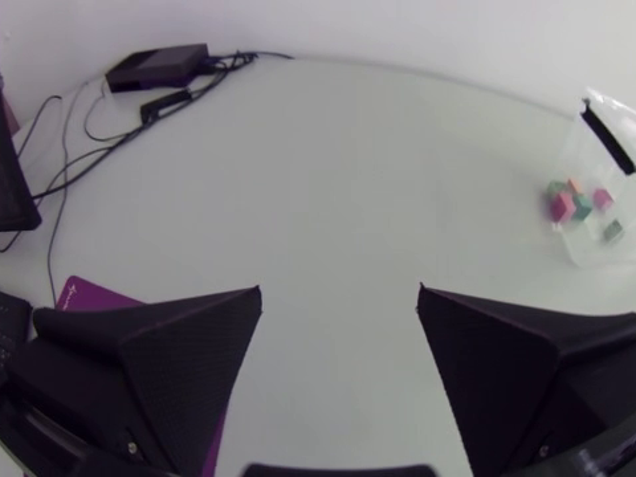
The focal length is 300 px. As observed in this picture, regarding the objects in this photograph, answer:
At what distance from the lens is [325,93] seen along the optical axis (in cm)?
48.2

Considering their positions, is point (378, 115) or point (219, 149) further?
point (378, 115)

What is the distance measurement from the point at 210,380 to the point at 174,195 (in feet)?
1.091

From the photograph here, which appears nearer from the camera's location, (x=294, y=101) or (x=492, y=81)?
(x=294, y=101)

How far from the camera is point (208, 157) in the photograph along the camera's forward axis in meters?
0.392

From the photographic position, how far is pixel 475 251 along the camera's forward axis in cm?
30.8

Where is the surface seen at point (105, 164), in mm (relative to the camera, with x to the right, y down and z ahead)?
(-350, -111, 391)

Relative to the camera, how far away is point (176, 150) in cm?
40.2

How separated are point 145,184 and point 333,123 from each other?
291mm

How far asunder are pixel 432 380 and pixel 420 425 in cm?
4.4

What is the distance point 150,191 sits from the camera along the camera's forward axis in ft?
1.173

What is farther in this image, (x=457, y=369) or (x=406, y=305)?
(x=406, y=305)

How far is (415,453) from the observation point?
0.650 ft

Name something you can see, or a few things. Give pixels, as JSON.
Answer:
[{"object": "container", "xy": [623, 174]}]

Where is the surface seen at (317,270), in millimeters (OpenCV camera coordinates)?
(-1, 32, 298)

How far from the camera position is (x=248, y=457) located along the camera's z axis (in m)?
0.199

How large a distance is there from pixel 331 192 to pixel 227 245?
13.6 cm

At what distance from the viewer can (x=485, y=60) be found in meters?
0.483
